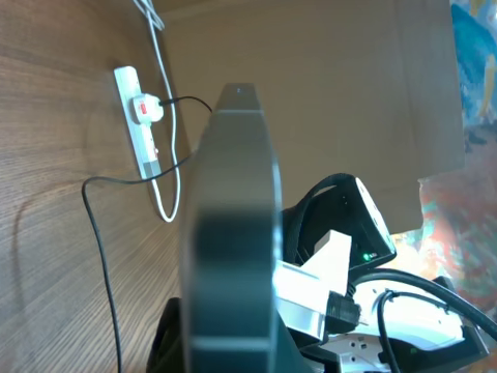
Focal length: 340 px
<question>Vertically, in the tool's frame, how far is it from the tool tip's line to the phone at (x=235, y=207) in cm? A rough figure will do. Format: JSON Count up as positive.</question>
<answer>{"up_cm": 5}</answer>
